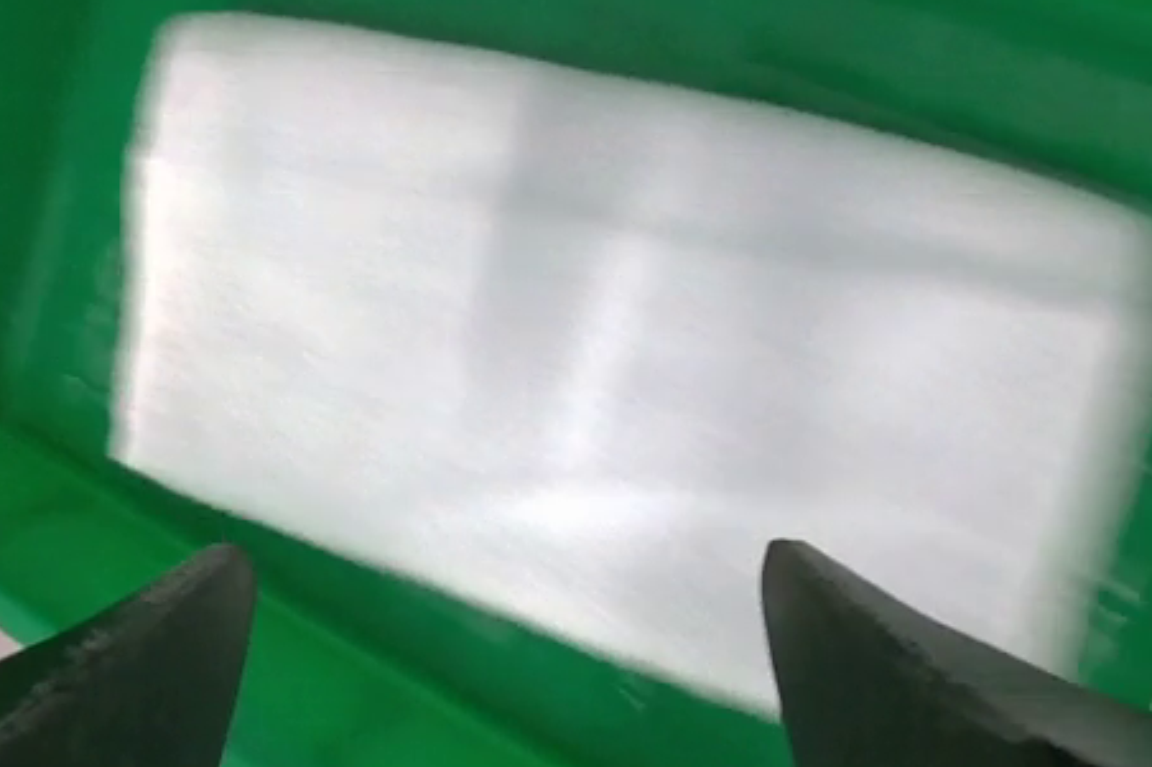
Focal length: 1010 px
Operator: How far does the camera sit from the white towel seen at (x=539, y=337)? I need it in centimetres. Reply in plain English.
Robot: The camera is separated from the white towel seen at (x=539, y=337) by 22.4 cm.
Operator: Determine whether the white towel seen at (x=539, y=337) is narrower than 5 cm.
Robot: nope
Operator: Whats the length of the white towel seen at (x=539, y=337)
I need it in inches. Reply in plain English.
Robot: At its longest, the white towel seen at (x=539, y=337) measures roughly 9.7 in.
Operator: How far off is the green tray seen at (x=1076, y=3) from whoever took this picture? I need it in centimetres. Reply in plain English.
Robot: Along the camera's viewing axis, the green tray seen at (x=1076, y=3) is 18.5 cm out.
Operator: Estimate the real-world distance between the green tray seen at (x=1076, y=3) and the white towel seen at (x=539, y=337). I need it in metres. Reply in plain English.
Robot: As the crow flies, the green tray seen at (x=1076, y=3) to the white towel seen at (x=539, y=337) is 0.121 m.
